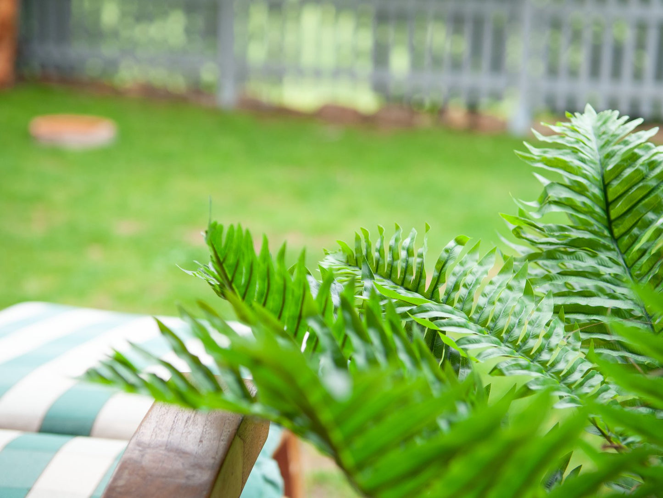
### Give me the depth of the green fern frond at column 474, row 310. Measure in centimetres.
The z-distance from the camera to the green fern frond at column 474, row 310 is 109.5 cm.

### With the gripper opened to 20 cm, will the green fern frond at column 474, row 310 fit between the fingers? Yes or no?
yes

